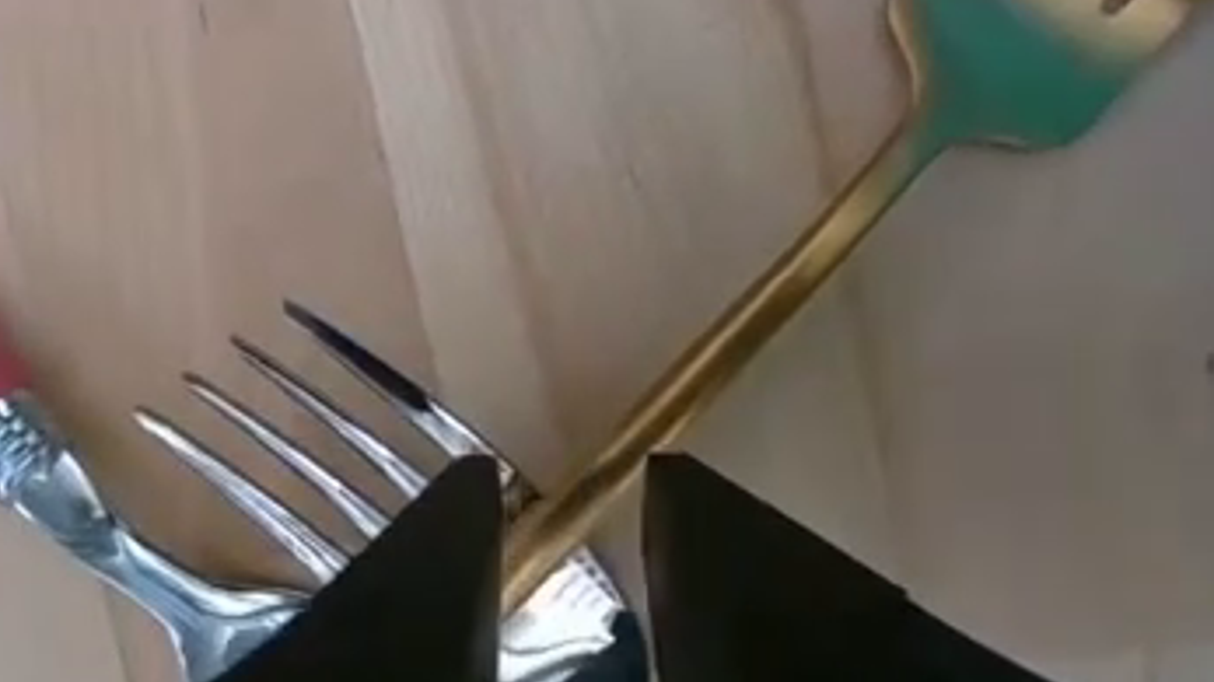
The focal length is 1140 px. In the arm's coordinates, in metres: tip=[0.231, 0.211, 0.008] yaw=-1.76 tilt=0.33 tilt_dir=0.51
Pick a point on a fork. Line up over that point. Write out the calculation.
Fork: pixel (572, 641)
Where the gripper would land: (585, 460)
Error right in the picture ≈ 0.000 m
Error up in the picture ≈ -0.019 m
Picture right, in the arm's axes = (cos(yaw), sin(yaw)) = (cos(-1.76), sin(-1.76)) = (-0.188, -0.982)
Picture up, in the arm's axes = (-sin(yaw), cos(yaw)) = (0.982, -0.188)
Move = error right × picture right + error up × picture up = 0.000 × (-0.188, -0.982) + (-0.019) × (0.982, -0.188) = (-0.019, 0.004) m
Goal = tip + move = (0.231, 0.211) + (-0.019, 0.004) = (0.212, 0.215) m
Distance to move = √((-0.019)² + 0.004²) = 0.019 m
Lined up already (within 0.02 m)? 0.019 < 0.02, so yes
